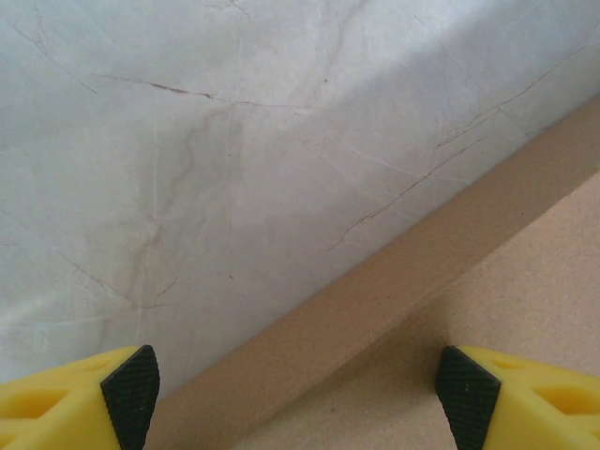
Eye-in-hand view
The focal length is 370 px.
the cardboard at (354, 314) target offset from fingertips: Right by 0.6 inches, then up by 0.3 inches, then forward by 0.5 inches
